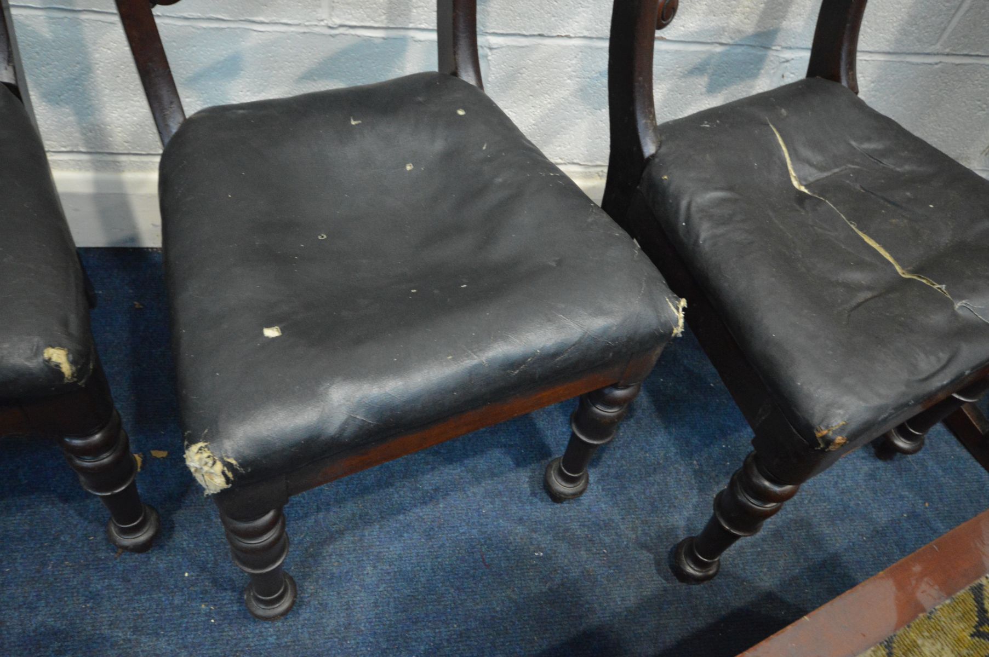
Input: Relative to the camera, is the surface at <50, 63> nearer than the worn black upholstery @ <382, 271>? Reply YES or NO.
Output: NO
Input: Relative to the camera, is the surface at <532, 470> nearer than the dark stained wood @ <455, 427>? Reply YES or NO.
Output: NO
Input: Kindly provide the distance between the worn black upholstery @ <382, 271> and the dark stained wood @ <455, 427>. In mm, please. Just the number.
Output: 183
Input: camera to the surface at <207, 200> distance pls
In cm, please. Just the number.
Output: 98.9
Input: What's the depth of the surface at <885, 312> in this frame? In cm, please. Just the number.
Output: 98.5
